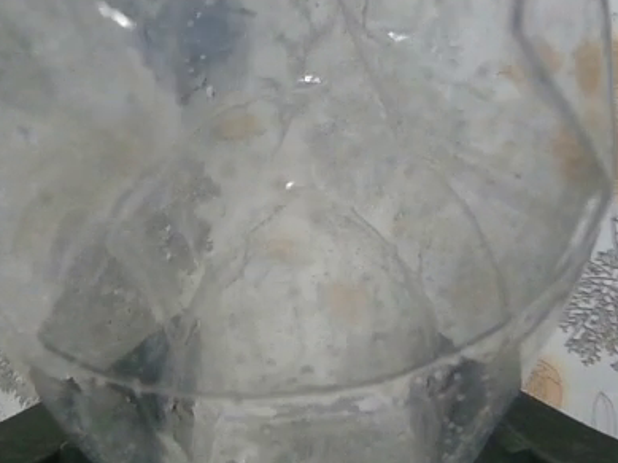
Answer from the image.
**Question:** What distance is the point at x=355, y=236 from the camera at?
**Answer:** Roughly 28.5cm

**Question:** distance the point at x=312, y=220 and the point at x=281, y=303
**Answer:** Roughly 4.1cm

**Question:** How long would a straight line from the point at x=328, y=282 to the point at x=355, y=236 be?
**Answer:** Roughly 2.5cm

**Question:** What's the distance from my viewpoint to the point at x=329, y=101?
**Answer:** Roughly 30.3cm

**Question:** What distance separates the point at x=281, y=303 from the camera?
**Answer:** Roughly 27.7cm

